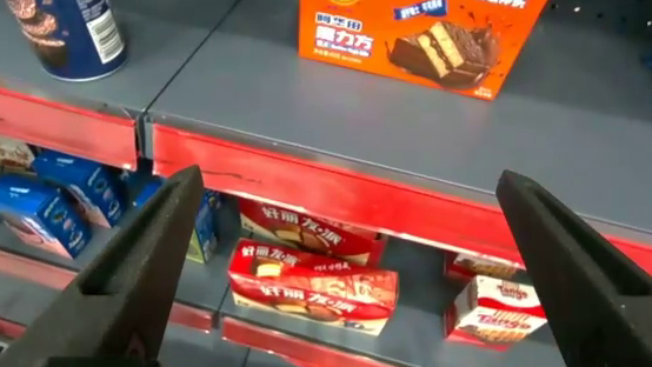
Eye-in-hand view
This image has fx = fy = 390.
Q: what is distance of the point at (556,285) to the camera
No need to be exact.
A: 9 centimetres
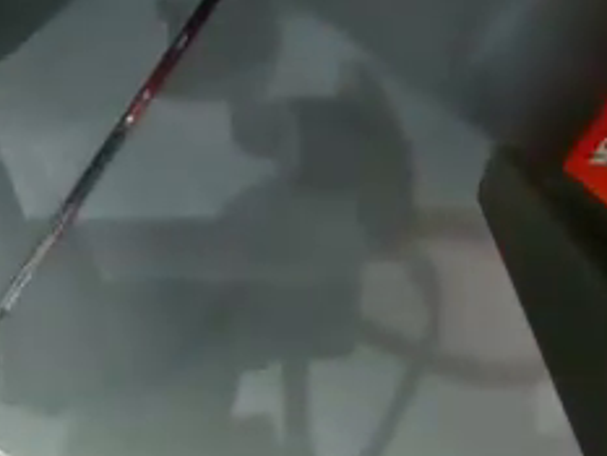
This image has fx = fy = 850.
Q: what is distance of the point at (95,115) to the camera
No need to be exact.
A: 20 centimetres
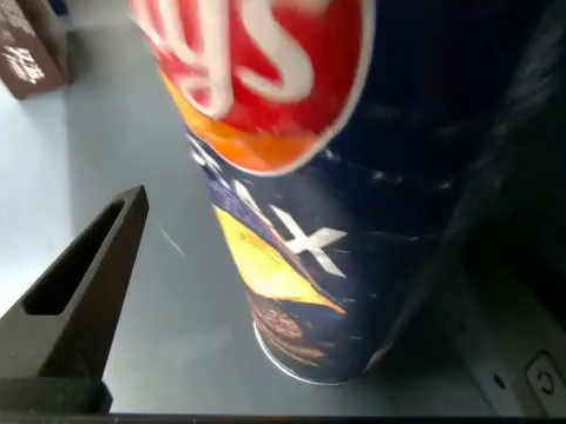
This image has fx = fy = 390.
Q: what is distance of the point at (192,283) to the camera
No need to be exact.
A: 21 centimetres
